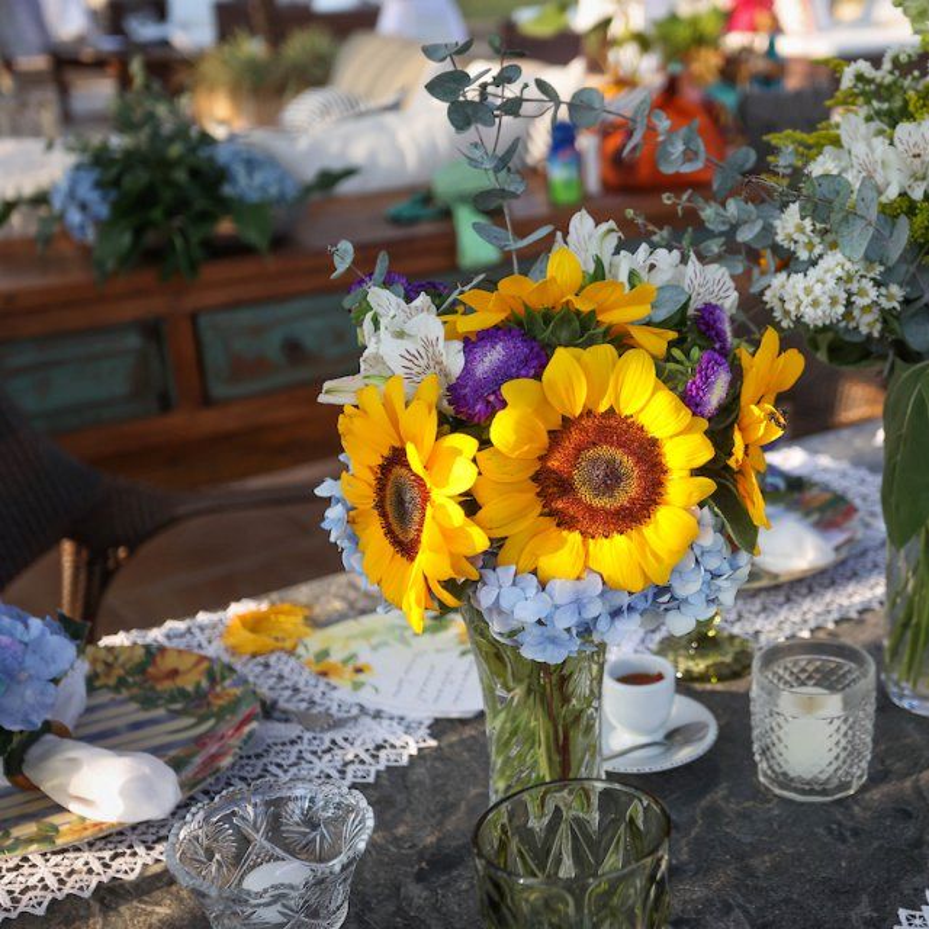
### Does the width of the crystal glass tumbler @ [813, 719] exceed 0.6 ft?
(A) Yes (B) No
(B) No

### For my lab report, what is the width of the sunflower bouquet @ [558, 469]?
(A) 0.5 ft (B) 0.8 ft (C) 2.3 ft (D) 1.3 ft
(B) 0.8 ft

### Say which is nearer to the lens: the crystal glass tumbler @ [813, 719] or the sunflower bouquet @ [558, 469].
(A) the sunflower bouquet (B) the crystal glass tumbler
(A) the sunflower bouquet

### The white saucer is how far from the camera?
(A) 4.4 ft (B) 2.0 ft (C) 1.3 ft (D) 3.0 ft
(A) 4.4 ft

